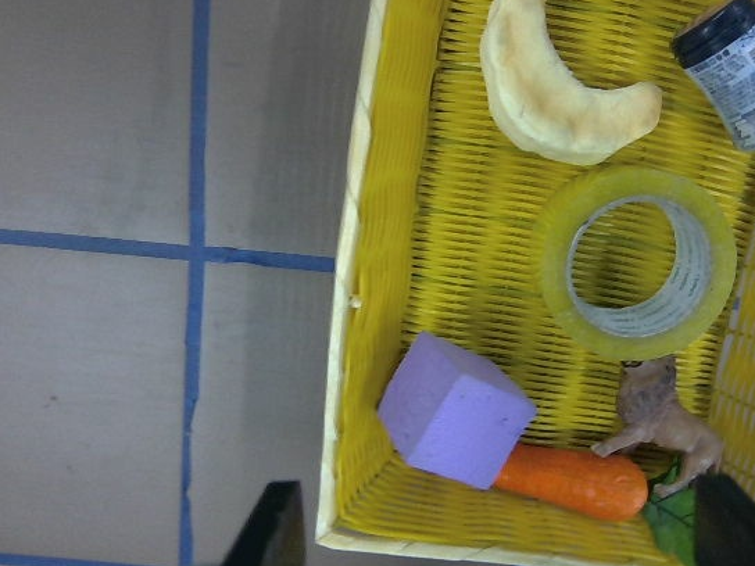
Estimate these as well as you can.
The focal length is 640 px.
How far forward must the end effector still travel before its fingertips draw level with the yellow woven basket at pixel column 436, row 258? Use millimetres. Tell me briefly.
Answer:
About 252 millimeters.
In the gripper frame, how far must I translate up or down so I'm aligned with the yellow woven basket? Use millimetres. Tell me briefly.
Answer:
Approximately 34 millimeters up.
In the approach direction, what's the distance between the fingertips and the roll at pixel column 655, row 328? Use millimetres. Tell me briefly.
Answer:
217 millimeters ahead.
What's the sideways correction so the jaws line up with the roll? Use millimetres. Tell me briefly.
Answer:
Something like 108 millimeters right.
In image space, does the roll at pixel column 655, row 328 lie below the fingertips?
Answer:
No.
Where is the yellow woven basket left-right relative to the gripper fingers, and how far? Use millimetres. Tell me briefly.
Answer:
Something like 21 millimeters left.
